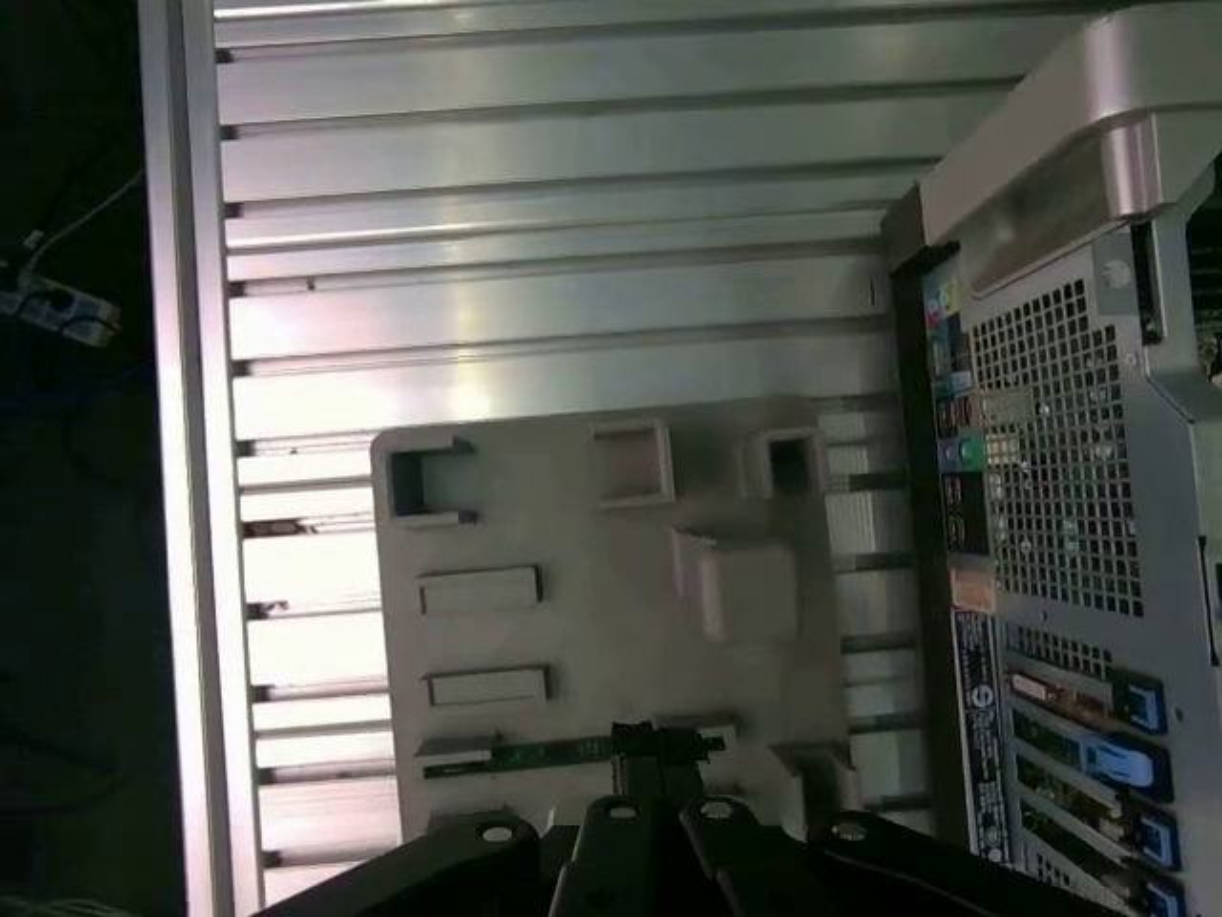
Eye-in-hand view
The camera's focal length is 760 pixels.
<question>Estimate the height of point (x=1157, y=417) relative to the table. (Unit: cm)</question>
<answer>15.6</answer>
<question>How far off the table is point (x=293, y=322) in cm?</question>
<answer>0.0</answer>
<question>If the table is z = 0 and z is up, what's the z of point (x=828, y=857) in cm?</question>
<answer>26.0</answer>
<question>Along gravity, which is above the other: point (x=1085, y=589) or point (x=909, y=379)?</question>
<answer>point (x=1085, y=589)</answer>
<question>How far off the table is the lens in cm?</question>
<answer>37.1</answer>
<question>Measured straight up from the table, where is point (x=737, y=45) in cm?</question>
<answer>0.0</answer>
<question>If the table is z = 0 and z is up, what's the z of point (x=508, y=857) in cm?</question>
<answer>26.1</answer>
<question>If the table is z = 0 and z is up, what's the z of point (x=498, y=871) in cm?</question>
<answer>26.2</answer>
